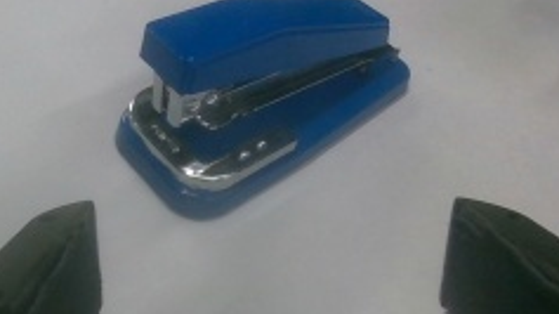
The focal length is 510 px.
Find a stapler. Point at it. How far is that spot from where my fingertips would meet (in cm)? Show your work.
Where the fingertips would meet: pixel (265, 235), depth: about 11.4 cm
Stapler: pixel (279, 67), depth: about 17.8 cm
Ahead = object depth - fingertip depth = 17.8 - 11.4 = 6.4 cm
Right of the fingertips: about 1.0 cm
Down from the fingertips: about -5.4 cm
Total distance = sqrt(ahead^2 + right^2 + down^2) = sqrt(6.4^2 + 1.0^2 + (-5.4)^2) = 8.4 cm
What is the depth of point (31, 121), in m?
0.20
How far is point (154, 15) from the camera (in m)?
0.26
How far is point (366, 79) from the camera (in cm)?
22.6
